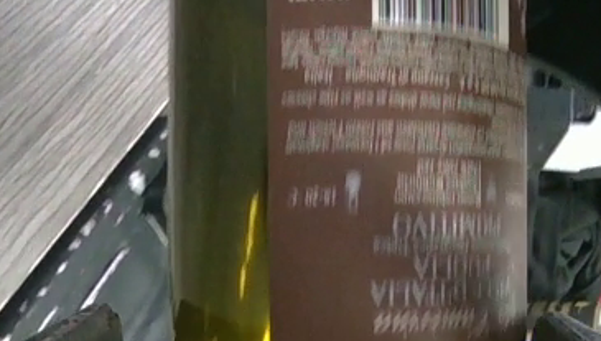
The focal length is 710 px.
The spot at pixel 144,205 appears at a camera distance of 29 cm.
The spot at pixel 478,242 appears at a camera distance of 12 cm.
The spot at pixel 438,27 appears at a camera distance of 12 cm.
